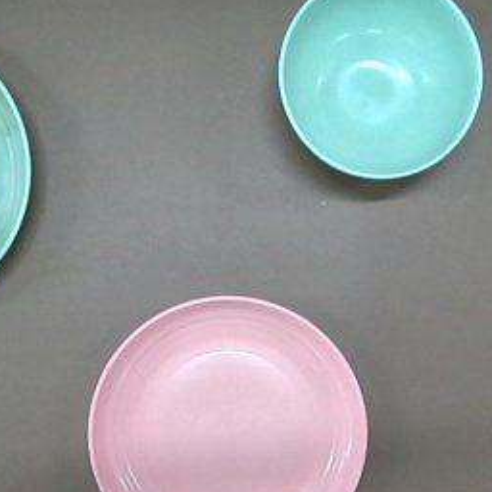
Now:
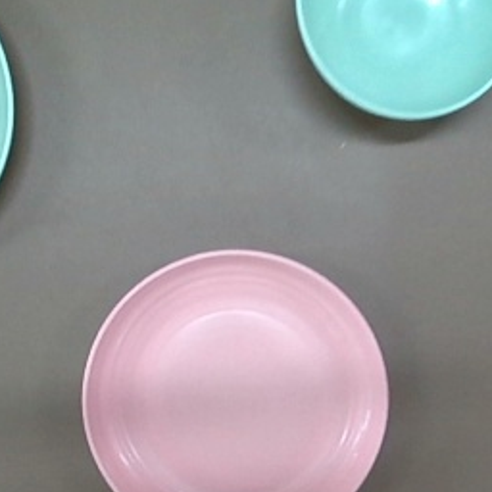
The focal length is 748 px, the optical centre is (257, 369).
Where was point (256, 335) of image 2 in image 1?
[247, 373]
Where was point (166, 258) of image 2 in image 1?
[165, 304]
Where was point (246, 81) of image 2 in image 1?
[237, 148]
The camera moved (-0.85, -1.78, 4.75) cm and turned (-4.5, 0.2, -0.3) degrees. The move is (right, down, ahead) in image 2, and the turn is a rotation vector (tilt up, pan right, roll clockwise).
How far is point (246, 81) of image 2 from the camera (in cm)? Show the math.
Match in image 1: (237, 148)
Lens distortion: small
Corrected for the turn = (237, 148) rotated by (4.5, -0.2, 0.3) degrees = (235, 82)
Disparity in x = 235 − 246 = -11 px
Pixels from centre = 235 − 257 = -22 px
Depth = (focal length × move right − pixels from centre × move ahead) / disparity = (748 × (-0.85) − (-22) × 4.75) / (-11) = (-635.8 − (-104.5)) / (-11) = -531.3 / (-11) = 48.3 cm
